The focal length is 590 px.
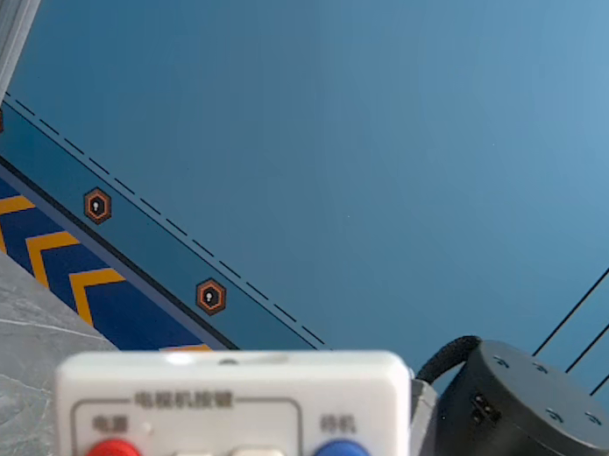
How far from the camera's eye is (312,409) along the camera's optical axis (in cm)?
7.7

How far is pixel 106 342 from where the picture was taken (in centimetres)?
72.3

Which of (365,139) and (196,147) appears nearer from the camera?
(365,139)

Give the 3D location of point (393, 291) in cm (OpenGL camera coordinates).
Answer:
(10.0, -7.5, -71.5)

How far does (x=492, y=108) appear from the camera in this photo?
0.67 metres

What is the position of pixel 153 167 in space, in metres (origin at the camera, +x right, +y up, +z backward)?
(-0.201, 0.069, -0.770)

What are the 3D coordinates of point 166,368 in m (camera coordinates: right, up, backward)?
(-0.019, -0.018, -0.078)

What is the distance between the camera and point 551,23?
656 millimetres

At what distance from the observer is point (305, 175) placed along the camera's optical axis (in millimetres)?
726

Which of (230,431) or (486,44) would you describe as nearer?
(230,431)

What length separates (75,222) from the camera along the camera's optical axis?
803 millimetres

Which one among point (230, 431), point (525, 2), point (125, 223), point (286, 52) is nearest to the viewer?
point (230, 431)

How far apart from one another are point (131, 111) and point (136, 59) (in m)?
0.06

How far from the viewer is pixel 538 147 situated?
0.67 meters

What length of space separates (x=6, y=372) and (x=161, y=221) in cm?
28.0

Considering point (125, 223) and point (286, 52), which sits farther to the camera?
point (125, 223)

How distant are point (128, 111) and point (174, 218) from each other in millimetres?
140

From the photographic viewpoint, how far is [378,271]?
2.352 feet

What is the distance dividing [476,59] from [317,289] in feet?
0.95

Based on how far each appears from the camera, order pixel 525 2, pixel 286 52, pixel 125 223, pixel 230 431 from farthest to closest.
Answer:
pixel 125 223, pixel 286 52, pixel 525 2, pixel 230 431

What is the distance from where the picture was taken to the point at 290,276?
741 mm

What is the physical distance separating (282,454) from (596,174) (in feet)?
2.15

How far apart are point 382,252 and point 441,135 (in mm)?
135
